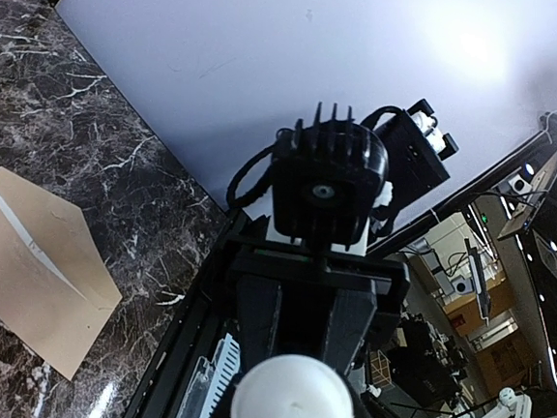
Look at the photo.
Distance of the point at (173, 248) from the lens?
Approximately 503 mm
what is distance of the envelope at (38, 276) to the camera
Approximately 281 mm
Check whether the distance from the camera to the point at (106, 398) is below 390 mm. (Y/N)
Y
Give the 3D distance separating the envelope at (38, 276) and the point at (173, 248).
Approximately 239 mm
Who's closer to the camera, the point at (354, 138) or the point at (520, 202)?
The point at (354, 138)
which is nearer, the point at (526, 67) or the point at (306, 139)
The point at (306, 139)
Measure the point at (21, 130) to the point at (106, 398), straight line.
Approximately 358 mm
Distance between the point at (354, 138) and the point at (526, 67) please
Approximately 743 mm
